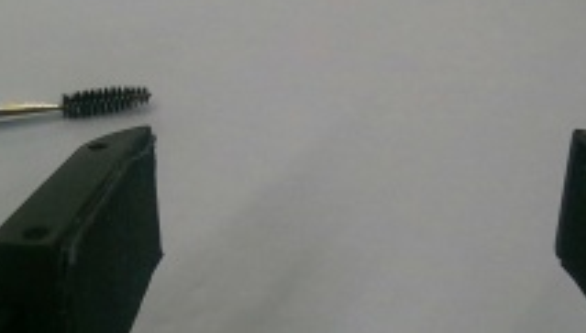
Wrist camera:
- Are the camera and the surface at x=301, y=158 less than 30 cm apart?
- yep
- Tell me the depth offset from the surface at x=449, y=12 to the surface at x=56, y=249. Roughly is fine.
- roughly -18 cm
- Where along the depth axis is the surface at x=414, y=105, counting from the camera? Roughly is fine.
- roughly 22 cm
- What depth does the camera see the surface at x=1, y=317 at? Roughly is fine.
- roughly 7 cm
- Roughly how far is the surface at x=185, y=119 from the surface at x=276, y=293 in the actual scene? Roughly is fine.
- roughly 6 cm
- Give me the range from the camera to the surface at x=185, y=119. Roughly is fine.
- roughly 19 cm
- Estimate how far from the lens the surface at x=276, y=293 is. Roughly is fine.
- roughly 17 cm
